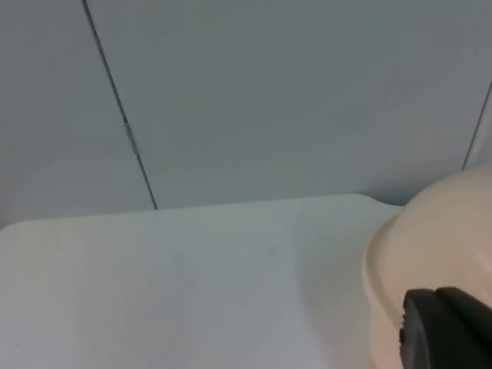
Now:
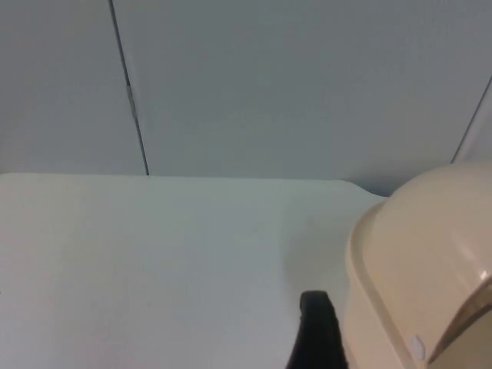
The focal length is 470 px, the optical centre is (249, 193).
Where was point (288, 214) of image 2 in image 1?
[301, 235]
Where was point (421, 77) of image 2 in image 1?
[422, 83]
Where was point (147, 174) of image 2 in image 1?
[155, 208]
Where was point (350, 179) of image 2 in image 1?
[360, 192]
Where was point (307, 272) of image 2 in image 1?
[325, 294]
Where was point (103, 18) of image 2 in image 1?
[93, 59]
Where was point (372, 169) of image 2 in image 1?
[382, 180]
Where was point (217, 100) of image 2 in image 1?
[217, 128]
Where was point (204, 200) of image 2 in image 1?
[214, 229]
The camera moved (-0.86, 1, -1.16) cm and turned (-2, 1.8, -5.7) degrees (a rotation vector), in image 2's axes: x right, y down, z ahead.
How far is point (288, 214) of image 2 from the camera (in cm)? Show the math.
Match in image 1: (301, 235)
Lens distortion: small
Without the rotation = (301, 235) rotated by (2, -1.8, 5.7) degrees = (282, 223)
Parallax in y = 223 - 214 = 9 px, too small to triangulate
Depth by eye ≈ 59.4 cm
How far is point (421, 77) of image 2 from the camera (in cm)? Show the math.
Match in image 1: (422, 83)
Lens distortion: small
Without the rotation = (422, 83) rotated by (2, -1.8, 5.7) degrees = (418, 84)
Parallax in y = 84 - 77 = 7 px, too small to triangulate
Depth by eye ≈ 51.2 cm
